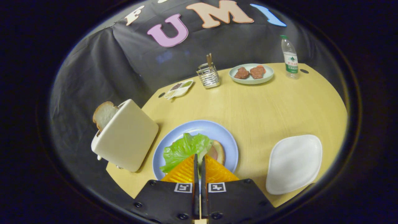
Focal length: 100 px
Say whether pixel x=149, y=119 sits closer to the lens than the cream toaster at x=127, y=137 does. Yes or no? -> No.
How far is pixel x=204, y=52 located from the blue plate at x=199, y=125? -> 62.2 cm.
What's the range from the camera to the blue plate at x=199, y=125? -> 26.4 cm.
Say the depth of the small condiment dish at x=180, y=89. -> 56.3 cm.
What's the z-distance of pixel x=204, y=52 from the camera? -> 57.8 cm.
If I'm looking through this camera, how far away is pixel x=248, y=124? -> 23.3 cm.
